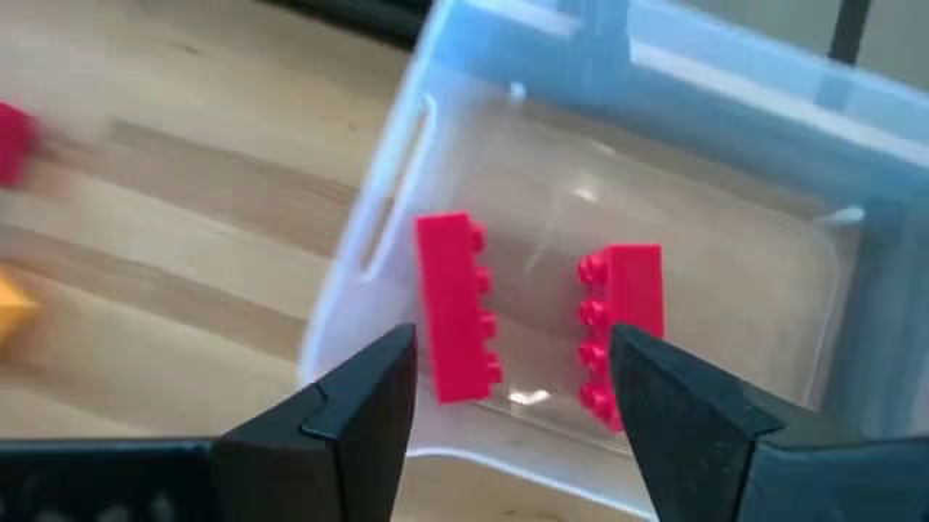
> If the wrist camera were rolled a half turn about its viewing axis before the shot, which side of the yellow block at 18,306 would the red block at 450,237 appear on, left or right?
left
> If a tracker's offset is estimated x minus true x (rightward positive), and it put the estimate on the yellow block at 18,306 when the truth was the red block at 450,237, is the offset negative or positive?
negative
